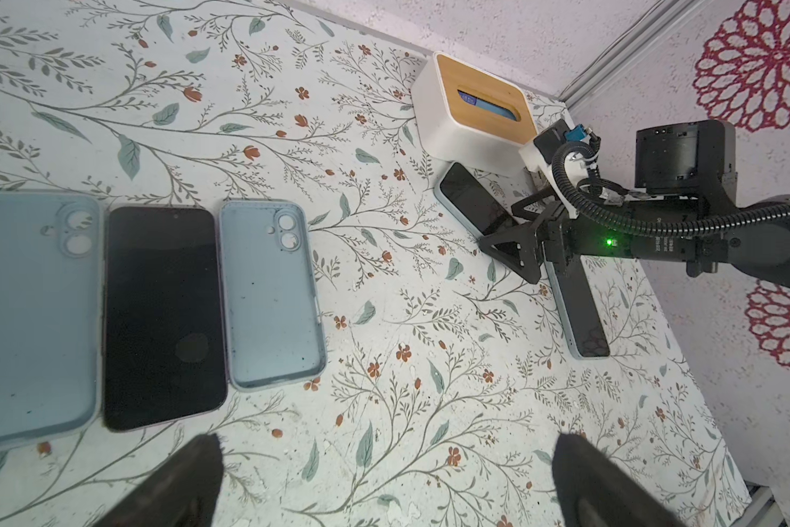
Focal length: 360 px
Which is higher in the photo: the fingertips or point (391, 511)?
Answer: the fingertips
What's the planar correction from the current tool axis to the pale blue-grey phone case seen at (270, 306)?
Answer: left: 0.101 m, down: 0.084 m
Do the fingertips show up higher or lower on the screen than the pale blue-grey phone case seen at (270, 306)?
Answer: lower
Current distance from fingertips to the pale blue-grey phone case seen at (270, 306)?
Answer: 0.223 m
